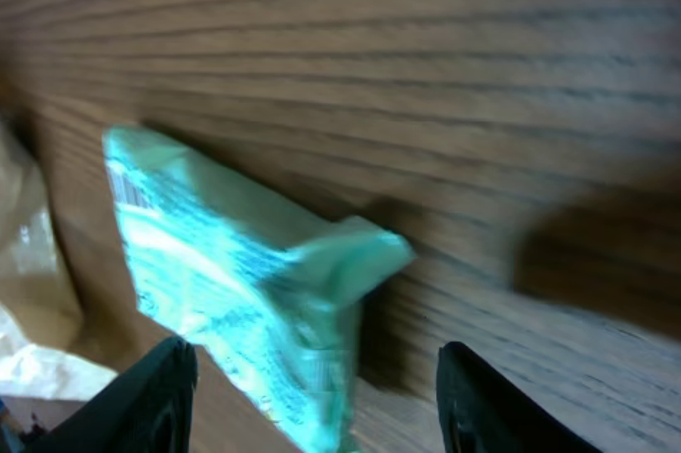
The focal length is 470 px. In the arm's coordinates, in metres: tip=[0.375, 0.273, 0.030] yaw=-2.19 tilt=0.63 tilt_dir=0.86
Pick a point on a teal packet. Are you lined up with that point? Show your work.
Teal packet: at (255, 273)
Going straight down, the gripper lands at: (407, 285)
Error right in the picture ~ -0.028 m
Error up in the picture ~ 0.007 m
Picture right, in the arm's axes = (cos(yaw), sin(yaw)) = (cos(-2.19), sin(-2.19)) = (-0.580, -0.814)
Picture up, in the arm's axes = (-sin(yaw), cos(yaw)) = (0.814, -0.580)
Move = error right * picture right + error up * picture up = -0.028 * (-0.580, -0.814) + 0.007 * (0.814, -0.580) = (0.022, 0.019) m
Target = tip + move = (0.375, 0.273) + (0.022, 0.019) = (0.397, 0.292) m
Distance to move = sqrt(0.022**2 + 0.019**2) = 0.029 m
Lined up (within 0.02 m)? 0.029 >= 0.02, so no
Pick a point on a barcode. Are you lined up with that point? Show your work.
Barcode: at (128, 195)
Going straight down, the gripper lands at: (407, 285)
Error right in the picture ~ -0.092 m
Error up in the picture ~ 0.010 m
Picture right, in the arm's axes = (cos(yaw), sin(yaw)) = (cos(-2.19), sin(-2.19)) = (-0.580, -0.814)
Picture up, in the arm's axes = (-sin(yaw), cos(yaw)) = (0.814, -0.580)
Move = error right * picture right + error up * picture up = -0.092 * (-0.580, -0.814) + 0.010 * (0.814, -0.580) = (0.061, 0.069) m
Target = tip + move = (0.375, 0.273) + (0.061, 0.069) = (0.436, 0.342) m
Distance to move = sqrt(0.061**2 + 0.069**2) = 0.092 m
Lined up (within 0.02 m)? 0.092 >= 0.02, so no
